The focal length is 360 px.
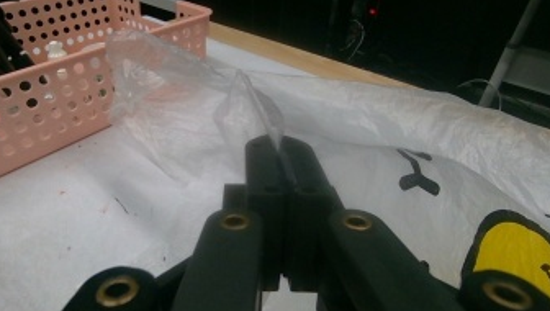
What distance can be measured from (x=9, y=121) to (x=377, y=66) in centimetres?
183.6

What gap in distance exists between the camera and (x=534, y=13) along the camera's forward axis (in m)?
1.323

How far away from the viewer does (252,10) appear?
59.69 inches

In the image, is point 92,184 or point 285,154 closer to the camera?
point 285,154

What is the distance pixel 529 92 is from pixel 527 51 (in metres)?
0.160

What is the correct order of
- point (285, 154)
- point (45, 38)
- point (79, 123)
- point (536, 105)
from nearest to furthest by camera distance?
point (285, 154) < point (79, 123) < point (45, 38) < point (536, 105)

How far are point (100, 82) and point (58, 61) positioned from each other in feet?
0.140

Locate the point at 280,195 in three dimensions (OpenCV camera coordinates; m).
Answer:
(0.001, 0.009, 0.082)

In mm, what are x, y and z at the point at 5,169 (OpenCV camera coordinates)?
(-224, 12, 277)

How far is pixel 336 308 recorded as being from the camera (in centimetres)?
7.2

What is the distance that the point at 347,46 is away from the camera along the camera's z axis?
6.319 feet

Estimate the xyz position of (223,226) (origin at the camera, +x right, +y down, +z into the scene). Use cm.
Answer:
(-1.0, 1.4, 7.0)

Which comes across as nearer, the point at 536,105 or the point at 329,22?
the point at 536,105

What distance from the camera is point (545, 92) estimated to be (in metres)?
1.419

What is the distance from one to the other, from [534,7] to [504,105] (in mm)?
379

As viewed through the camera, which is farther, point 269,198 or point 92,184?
point 92,184

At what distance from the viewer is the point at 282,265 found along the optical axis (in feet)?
0.279

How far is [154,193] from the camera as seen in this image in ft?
0.892

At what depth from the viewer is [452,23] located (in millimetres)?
1592

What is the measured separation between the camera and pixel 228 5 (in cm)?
145.3

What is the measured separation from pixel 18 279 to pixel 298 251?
0.214m

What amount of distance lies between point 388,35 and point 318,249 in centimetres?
198.3

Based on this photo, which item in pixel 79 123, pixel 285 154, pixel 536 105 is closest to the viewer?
pixel 285 154
